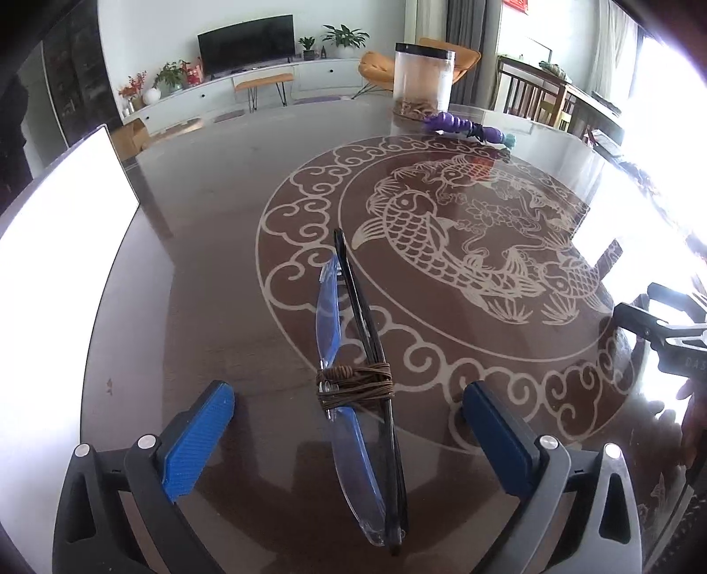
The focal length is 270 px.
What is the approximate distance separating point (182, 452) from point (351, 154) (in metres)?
0.310

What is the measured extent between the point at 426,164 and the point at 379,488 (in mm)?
298

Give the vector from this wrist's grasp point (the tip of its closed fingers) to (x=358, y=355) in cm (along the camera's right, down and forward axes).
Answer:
(0.7, -0.7, 1.8)

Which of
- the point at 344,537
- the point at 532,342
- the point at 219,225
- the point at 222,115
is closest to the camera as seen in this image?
the point at 344,537

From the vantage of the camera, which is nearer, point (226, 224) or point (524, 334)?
point (524, 334)

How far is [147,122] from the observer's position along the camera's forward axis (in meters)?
1.894

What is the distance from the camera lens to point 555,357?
141 millimetres

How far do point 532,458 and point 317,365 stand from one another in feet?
0.375

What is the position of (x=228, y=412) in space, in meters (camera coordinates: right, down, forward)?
(-0.062, 0.056, 0.126)

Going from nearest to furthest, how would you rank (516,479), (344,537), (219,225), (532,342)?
(516,479) < (344,537) < (532,342) < (219,225)

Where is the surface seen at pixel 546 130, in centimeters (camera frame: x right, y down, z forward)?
(51.4, -44.9, 44.9)

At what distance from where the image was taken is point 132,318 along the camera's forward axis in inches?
6.59

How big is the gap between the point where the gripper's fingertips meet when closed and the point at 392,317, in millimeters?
50

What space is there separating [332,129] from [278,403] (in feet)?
1.168

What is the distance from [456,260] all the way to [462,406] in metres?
0.105

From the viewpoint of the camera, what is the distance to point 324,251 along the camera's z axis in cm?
19.2

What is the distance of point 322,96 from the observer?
219.7 centimetres

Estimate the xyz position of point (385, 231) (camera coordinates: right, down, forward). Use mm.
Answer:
(30, -57, 203)

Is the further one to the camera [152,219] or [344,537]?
[152,219]

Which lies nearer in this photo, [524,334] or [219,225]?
[524,334]

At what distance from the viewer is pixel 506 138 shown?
303 mm

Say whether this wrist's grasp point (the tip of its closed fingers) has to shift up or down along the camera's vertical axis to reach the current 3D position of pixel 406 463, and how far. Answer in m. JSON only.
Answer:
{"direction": "down", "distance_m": 0.043}

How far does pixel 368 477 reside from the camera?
10.8 cm

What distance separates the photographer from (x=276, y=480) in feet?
0.371

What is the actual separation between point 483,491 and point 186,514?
0.522ft

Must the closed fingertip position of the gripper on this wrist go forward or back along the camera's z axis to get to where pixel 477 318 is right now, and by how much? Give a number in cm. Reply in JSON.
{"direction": "forward", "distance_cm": 2.9}

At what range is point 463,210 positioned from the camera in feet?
0.719
